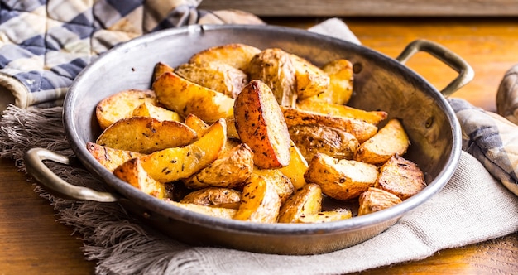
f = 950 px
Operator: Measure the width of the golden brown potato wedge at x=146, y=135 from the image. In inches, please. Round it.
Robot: Roughly 1 inch.
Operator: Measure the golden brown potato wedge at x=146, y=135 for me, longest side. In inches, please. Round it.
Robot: Roughly 3 inches.
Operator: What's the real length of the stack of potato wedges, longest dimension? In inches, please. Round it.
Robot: Roughly 9 inches.
